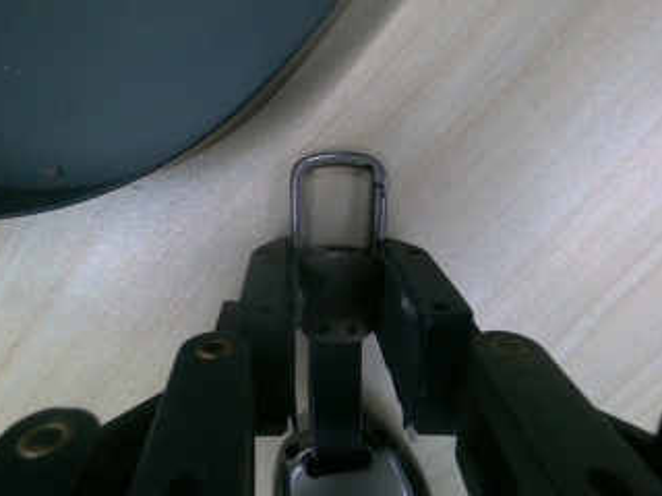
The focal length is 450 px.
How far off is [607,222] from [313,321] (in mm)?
76

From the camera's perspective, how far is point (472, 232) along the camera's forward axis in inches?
4.31

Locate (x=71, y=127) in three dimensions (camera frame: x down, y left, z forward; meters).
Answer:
(-0.027, 0.057, 0.094)

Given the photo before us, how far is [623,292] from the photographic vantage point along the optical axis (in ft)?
0.39

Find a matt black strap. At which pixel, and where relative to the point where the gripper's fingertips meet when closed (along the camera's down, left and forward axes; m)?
(336, 397), offset (0.022, -0.001, -0.025)

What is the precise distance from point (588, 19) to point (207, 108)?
0.08m

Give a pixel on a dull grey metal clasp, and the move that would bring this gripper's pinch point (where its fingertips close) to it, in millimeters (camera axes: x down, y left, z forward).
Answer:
(338,195), offset (-19, -1, -13)

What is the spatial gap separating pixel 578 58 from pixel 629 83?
1.3 centimetres

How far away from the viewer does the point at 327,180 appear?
0.10 metres

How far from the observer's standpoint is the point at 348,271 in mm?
87

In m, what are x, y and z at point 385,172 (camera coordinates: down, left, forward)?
(-0.017, -0.012, 0.104)

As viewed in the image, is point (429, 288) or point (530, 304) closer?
point (429, 288)

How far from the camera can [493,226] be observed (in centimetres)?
11.0

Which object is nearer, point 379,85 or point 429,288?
point 429,288

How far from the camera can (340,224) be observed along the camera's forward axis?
9.5 centimetres

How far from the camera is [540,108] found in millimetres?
103

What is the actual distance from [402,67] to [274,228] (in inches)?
1.78

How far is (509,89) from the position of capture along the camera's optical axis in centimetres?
10.2
